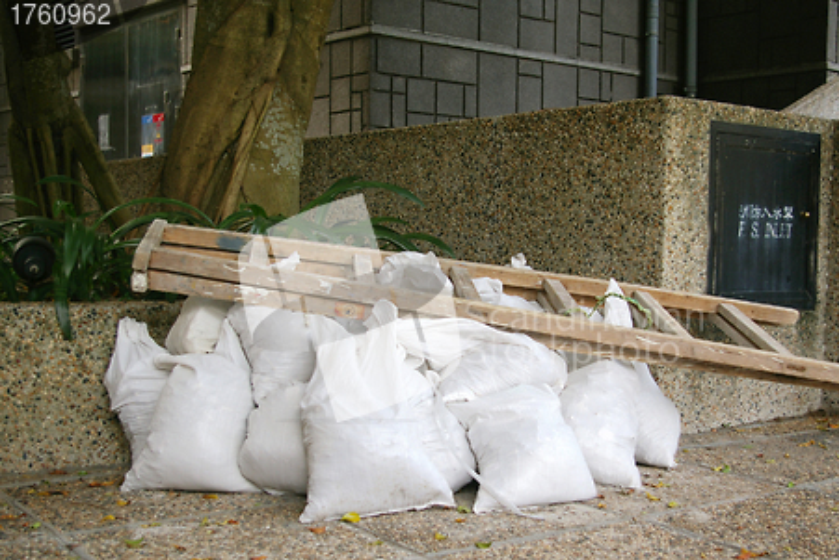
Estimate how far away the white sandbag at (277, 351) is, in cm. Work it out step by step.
Edges: (309, 316), (256, 404)
True size ≈ 37.4 cm
Size in pixels = sqrt((309 - 256)^2 + (404 - 316)^2) = 103 px
Focal length ≈ 850 px
Distance from the camera = focal length * true size / size in pixels = 850 * 37.4 / 103 = 308.6 cm
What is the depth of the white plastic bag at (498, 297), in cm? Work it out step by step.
Edges: (472, 280), (542, 309)
True size ≈ 32.2 cm
Size in pixels = sqrt((542 - 472)^2 + (309 - 280)^2) = 76 px
Distance from the camera = focal length * true size / size in pixels = 850 * 32.2 / 76 = 360.1 cm
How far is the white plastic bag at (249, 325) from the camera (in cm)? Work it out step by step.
Edges: (274, 308), (245, 350)
True size ≈ 19.0 cm
Size in pixels = sqrt((274 - 245)^2 + (350 - 308)^2) = 51 px
Distance from the camera = focal length * true size / size in pixels = 850 * 19.0 / 51 = 316.7 cm
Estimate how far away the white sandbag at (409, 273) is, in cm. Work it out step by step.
Edges: (375, 276), (453, 287)
True size ≈ 31.0 cm
Size in pixels = sqrt((453 - 375)^2 + (287 - 276)^2) = 79 px
Distance from the camera = focal length * true size / size in pixels = 850 * 31.0 / 79 = 333.5 cm
